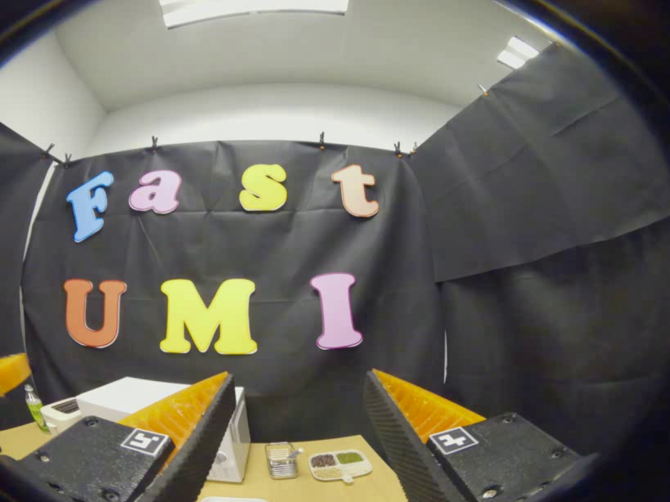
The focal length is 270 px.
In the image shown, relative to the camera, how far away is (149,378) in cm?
66.1

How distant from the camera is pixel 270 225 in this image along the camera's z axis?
3.264ft

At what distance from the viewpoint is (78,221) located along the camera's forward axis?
0.660 metres

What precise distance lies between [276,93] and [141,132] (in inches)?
37.38

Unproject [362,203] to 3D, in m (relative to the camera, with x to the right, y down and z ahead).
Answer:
(0.124, -0.230, 1.117)

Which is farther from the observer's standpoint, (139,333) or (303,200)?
(303,200)

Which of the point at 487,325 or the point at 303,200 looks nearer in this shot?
the point at 487,325

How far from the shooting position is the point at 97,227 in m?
0.706

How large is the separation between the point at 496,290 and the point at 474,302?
11.7 centimetres

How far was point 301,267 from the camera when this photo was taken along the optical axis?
971 mm

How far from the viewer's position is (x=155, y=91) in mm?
1294

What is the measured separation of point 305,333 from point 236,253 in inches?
16.71

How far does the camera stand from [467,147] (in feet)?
3.022

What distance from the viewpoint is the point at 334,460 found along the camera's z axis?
53.8cm

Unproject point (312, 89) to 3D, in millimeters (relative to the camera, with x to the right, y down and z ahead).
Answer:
(-99, -1330, 1561)

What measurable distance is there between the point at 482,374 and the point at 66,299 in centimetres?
159.0

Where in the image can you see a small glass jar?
(282, 460)
